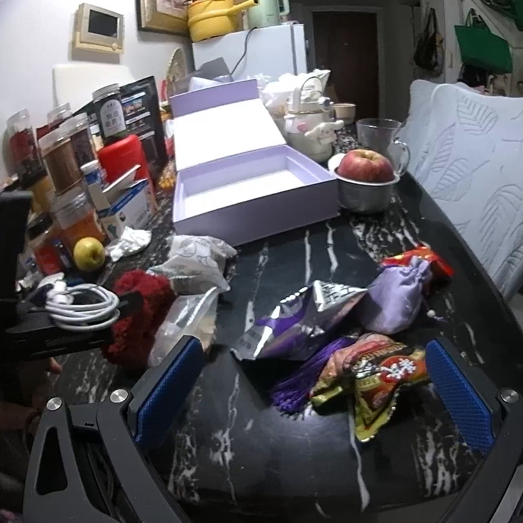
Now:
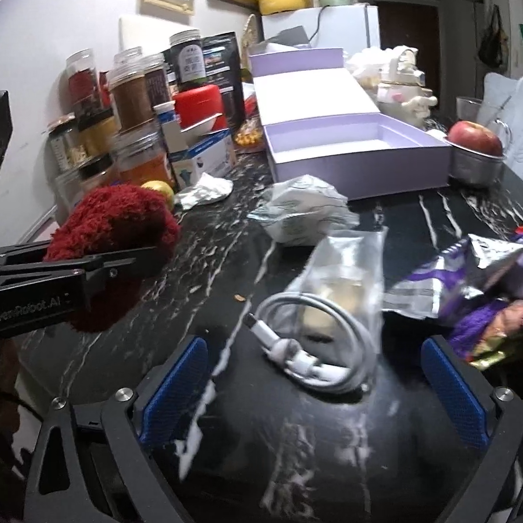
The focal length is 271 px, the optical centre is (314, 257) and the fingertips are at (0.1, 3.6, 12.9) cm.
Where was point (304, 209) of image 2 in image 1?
[188, 272]
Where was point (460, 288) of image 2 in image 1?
[299, 330]
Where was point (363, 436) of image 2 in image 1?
[227, 444]
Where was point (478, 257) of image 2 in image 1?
[318, 303]
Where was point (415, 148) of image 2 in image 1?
[301, 187]
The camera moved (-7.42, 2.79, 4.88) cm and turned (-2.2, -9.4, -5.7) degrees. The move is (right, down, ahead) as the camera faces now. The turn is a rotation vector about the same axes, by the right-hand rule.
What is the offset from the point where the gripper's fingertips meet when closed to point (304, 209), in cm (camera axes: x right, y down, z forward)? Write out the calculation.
Match in image 1: (188, 272)
Lens distortion: too large to triangulate
Depth ≈ 21.6 cm
Right of the camera = (x - centre x) · depth / focal length = (304 - 314) · 21.6 / 271 = -0.8 cm
Down from the camera = (y - centre y) · depth / focal length = (209 - 257) · 21.6 / 271 = -3.8 cm
Offset = (right, down, depth) - fingertips = (-0.8, -3.8, 21.6) - (0.1, 3.6, 12.9) = (-0.9, -7.4, 8.7) cm
Between the fingers? no
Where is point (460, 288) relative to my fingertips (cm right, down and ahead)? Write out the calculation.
Match in image 1: (299, 330)
Lens distortion: too large to triangulate
Depth ≈ 14.6 cm
Right of the camera ≈ 8.8 cm
Down from the camera ≈ 1.8 cm
Offset = (right, down, depth) - fingertips = (8.8, 1.8, 14.6) - (0.1, 3.6, 12.9) = (8.7, -1.8, 1.7) cm
Between the fingers? no
